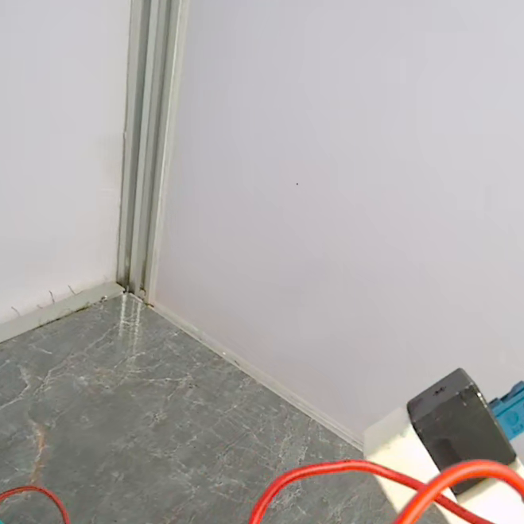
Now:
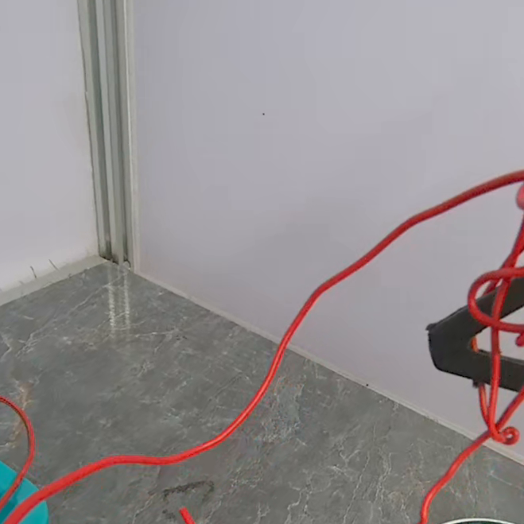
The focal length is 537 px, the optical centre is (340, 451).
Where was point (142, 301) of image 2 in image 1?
[157, 342]
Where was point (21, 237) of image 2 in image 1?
[44, 264]
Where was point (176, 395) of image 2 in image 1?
[186, 450]
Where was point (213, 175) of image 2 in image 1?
[240, 229]
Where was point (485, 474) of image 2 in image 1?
out of view
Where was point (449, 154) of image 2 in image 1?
[470, 258]
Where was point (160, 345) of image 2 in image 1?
[173, 393]
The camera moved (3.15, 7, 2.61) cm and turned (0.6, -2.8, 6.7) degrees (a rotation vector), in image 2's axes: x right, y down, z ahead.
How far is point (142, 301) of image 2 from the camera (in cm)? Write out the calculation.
Same point in image 1: (157, 342)
Lens distortion: small, but non-square pixels can throw off triangulation
Depth ≈ 60.4 cm
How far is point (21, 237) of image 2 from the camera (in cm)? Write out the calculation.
Same point in image 1: (44, 264)
Lens distortion: small, but non-square pixels can throw off triangulation
Depth ≈ 58.6 cm
